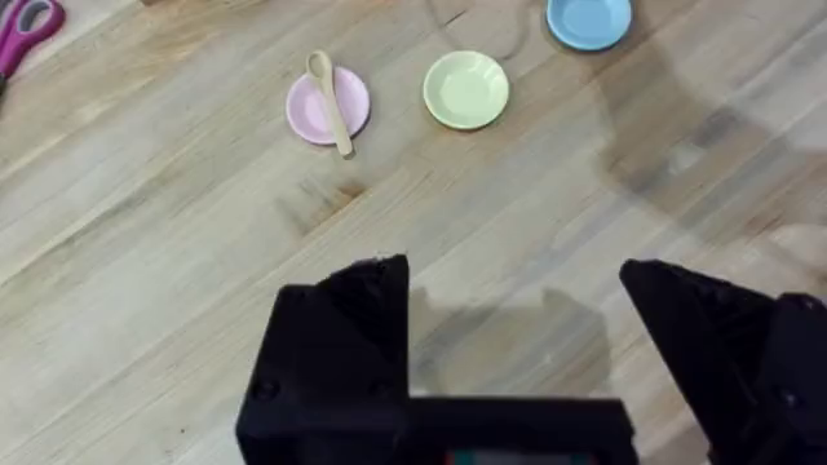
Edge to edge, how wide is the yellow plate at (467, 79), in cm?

Close to 7.8cm.

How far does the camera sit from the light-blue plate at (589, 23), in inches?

Around 17.8in.

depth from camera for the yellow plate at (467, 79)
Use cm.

It's 44.8cm away.

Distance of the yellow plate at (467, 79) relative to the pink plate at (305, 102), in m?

roughly 0.156m

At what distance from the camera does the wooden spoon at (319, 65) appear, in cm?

Depth: 46.2cm.

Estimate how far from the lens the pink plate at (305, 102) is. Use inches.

17.7in.

